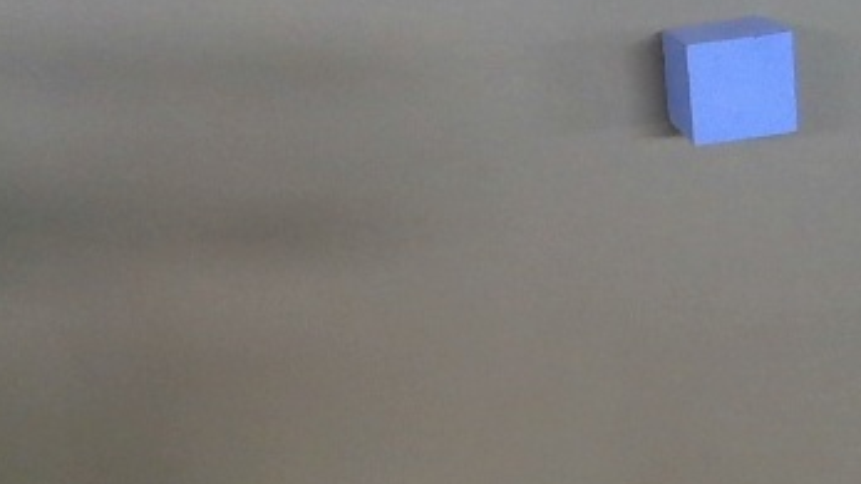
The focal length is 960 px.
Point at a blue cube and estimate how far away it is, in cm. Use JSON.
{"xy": [728, 68], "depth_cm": 54.2}
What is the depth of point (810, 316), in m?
0.643
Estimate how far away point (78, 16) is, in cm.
61.3
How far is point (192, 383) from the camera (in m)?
0.681
